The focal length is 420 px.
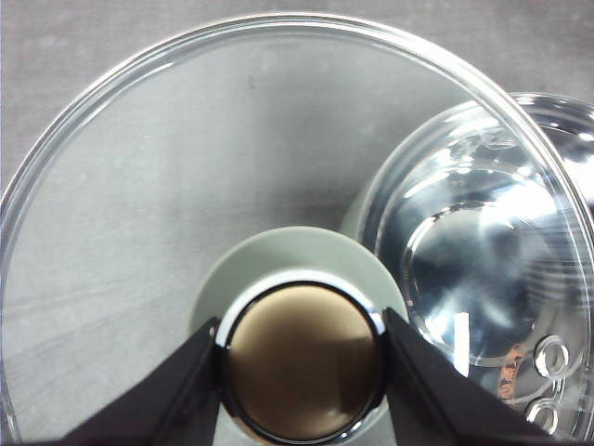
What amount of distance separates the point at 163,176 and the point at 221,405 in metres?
0.35

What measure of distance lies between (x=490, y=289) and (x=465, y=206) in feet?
0.25

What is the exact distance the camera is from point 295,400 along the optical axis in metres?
0.10

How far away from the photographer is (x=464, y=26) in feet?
1.51

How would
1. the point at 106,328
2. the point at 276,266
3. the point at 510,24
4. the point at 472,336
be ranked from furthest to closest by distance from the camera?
the point at 510,24 → the point at 106,328 → the point at 472,336 → the point at 276,266

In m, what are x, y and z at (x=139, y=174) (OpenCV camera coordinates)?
(-0.170, -0.048, 0.425)

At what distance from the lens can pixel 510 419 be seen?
0.07 m

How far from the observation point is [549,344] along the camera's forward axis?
0.17 m

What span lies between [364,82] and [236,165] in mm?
161

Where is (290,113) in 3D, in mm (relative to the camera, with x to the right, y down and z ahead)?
(-20, -113, 439)

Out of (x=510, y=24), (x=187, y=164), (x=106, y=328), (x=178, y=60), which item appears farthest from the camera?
(x=510, y=24)

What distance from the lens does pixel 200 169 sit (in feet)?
1.40

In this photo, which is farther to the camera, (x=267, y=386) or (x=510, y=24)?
(x=510, y=24)

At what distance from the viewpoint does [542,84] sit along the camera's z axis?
1.460ft

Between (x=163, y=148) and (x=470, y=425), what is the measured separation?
415 millimetres

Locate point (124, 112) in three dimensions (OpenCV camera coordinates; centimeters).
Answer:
(-19.1, -11.4, 44.0)

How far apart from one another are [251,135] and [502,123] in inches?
11.90

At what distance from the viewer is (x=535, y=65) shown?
449 mm

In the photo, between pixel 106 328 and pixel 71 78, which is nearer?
pixel 106 328

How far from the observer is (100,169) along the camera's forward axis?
0.43 m

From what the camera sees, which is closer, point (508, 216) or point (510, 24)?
point (508, 216)

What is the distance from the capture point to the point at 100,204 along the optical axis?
0.42 meters

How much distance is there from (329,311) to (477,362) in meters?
0.29
